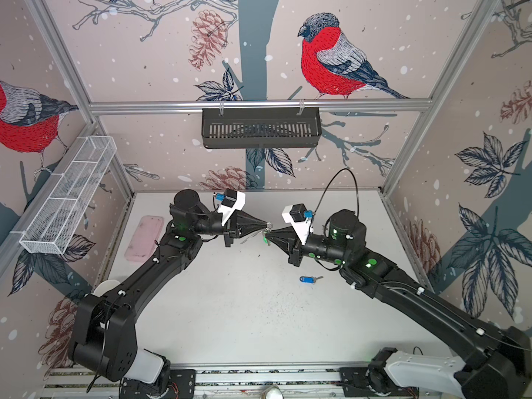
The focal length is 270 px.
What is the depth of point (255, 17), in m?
0.80
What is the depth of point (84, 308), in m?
0.44
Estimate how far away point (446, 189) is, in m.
0.91
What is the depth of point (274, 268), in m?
0.99
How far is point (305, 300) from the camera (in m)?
0.90
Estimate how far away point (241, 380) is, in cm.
76.5
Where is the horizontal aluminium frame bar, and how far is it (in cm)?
(400, 103), 95.4 cm
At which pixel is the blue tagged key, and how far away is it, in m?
(311, 280), 0.950 m
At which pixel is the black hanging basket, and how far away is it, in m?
(263, 128), 1.088 m
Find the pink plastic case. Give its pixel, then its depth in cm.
(143, 241), 107.0 cm
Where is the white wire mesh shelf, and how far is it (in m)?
(70, 197), 0.804 m
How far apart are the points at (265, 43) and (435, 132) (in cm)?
68.9
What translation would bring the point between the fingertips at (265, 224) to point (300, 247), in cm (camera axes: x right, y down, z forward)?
7.4, 5.0, -6.0
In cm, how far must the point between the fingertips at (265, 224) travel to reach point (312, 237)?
11.8
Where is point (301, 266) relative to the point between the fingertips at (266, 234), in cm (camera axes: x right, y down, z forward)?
8.2, 7.4, -4.1
